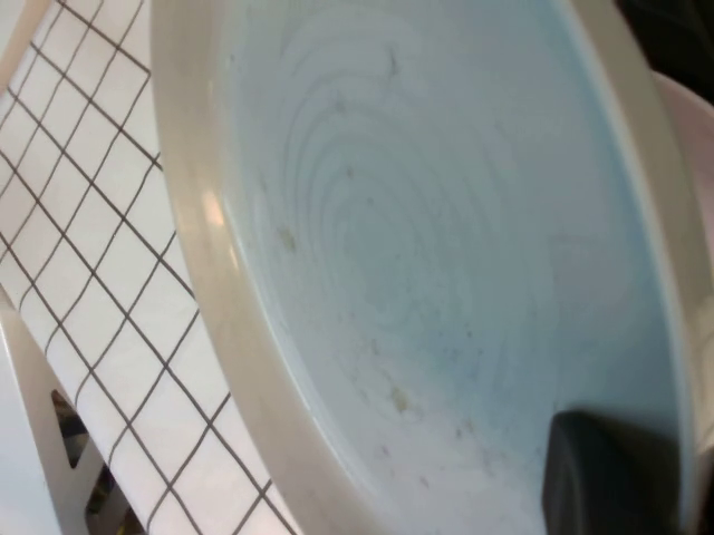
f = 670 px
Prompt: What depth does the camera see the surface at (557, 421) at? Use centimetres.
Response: 11.1 centimetres

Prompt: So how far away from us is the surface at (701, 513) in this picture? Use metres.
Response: 0.096 metres

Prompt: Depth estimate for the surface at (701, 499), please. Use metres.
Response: 0.096 metres

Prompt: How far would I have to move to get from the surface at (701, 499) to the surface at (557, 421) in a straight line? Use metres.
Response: 0.023 metres

